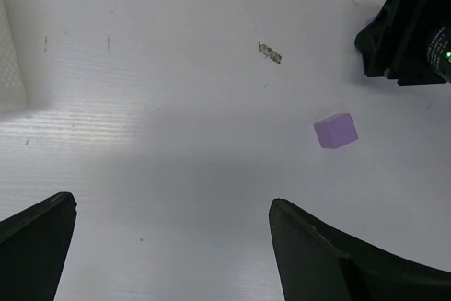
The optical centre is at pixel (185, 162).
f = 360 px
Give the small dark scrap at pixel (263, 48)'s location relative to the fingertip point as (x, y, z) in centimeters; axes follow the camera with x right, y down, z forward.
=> (9.3, -14.2, 24.7)
